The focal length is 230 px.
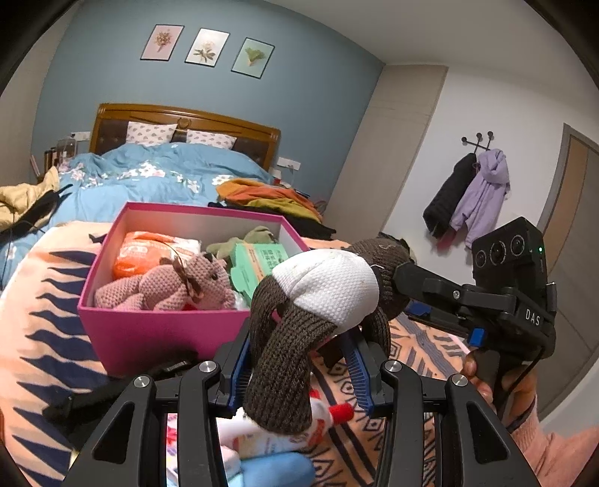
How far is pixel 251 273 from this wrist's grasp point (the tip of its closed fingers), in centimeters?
18.1

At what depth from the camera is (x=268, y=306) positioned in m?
0.089

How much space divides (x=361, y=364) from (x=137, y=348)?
0.199 metres

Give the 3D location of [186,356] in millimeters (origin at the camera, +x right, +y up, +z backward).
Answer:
(-105, -84, -183)

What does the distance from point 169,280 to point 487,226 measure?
5.245 ft

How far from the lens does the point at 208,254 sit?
0.807 feet

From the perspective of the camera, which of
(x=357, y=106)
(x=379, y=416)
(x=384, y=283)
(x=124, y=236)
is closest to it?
(x=379, y=416)

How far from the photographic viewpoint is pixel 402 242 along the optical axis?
62.77 inches

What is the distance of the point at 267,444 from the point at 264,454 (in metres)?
0.017

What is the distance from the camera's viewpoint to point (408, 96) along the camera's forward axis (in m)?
1.622

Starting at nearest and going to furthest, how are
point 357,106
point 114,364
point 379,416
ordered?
point 379,416 → point 114,364 → point 357,106

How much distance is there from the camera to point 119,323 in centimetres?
14.4

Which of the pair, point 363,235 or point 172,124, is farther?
point 363,235

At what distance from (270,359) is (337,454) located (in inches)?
8.54

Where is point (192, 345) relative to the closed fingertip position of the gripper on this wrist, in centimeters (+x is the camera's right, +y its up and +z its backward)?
(-10.2, -4.2, -6.2)

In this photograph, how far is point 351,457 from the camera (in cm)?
19.1

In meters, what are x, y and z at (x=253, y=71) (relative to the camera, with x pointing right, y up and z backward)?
(-0.426, 1.722, -1.499)

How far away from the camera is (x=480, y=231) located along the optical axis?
1.113 metres

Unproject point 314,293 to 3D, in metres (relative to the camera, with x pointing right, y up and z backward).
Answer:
(0.005, -0.011, -0.086)

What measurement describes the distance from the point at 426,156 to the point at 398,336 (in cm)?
175.2

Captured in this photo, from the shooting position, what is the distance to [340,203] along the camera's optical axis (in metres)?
2.458

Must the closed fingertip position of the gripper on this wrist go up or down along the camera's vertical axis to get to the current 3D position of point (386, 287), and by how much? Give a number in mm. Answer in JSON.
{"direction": "up", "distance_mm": 23}

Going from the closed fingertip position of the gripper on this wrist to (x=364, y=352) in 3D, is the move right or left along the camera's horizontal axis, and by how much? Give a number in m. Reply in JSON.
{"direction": "right", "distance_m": 0.025}

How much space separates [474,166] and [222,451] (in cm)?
181.7

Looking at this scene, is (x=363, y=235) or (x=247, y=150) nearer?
(x=247, y=150)

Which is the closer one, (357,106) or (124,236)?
(124,236)

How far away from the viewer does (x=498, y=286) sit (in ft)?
0.470
